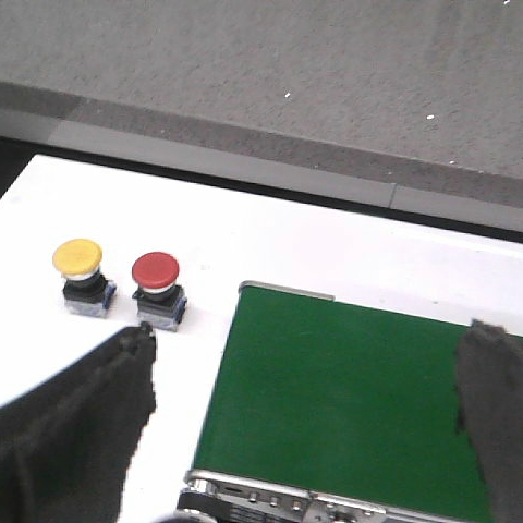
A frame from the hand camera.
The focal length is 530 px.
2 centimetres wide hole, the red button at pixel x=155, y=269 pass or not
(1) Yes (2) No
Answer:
(2)
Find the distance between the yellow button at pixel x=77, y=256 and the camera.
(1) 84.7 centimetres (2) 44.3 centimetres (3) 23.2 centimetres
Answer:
(2)
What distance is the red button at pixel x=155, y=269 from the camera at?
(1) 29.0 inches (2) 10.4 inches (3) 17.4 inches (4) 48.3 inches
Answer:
(3)
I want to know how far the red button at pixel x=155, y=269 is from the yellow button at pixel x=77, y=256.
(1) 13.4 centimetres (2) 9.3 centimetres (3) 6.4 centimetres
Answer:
(3)
